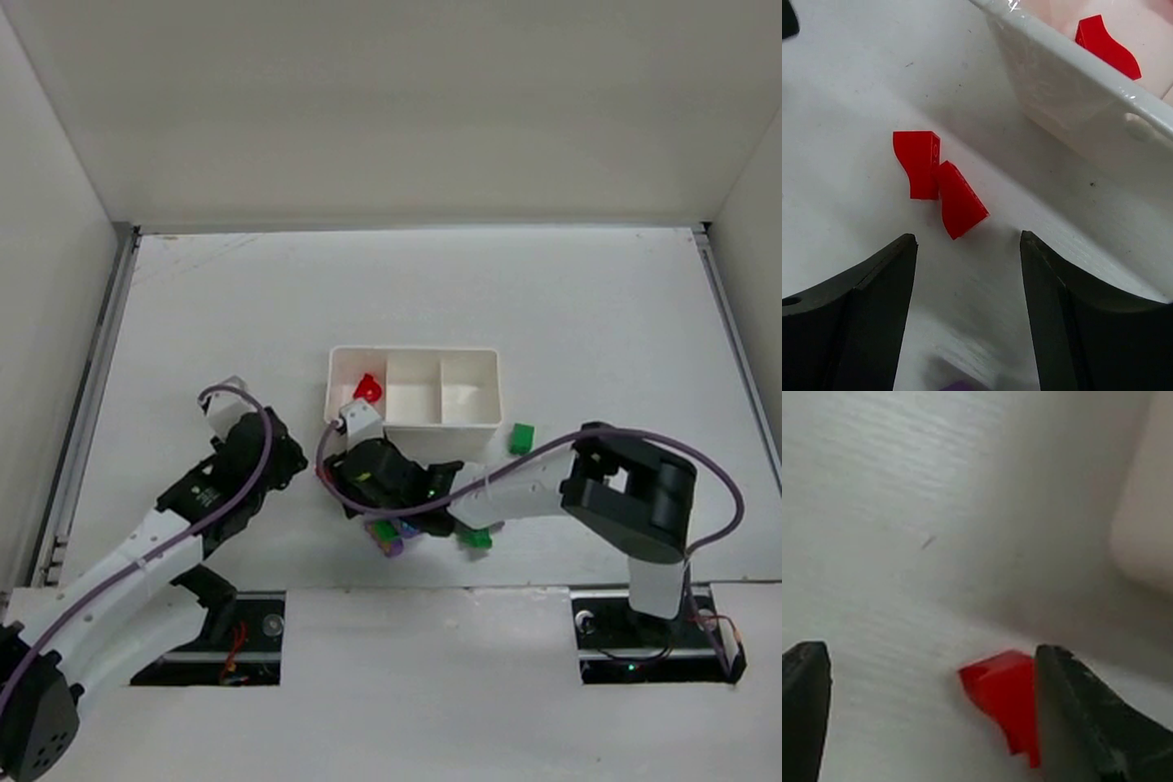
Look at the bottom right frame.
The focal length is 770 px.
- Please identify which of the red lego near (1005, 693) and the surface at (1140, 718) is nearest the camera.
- The surface at (1140, 718).
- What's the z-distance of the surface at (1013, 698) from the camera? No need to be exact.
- Approx. 22 centimetres.
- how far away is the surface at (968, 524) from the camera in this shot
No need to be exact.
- Approx. 22 centimetres.
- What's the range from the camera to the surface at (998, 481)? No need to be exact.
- Approx. 23 centimetres.
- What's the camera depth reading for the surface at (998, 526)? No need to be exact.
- Approx. 23 centimetres.
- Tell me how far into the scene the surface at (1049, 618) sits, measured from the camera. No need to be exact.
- Approx. 24 centimetres.
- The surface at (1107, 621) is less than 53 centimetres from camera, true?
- Yes.
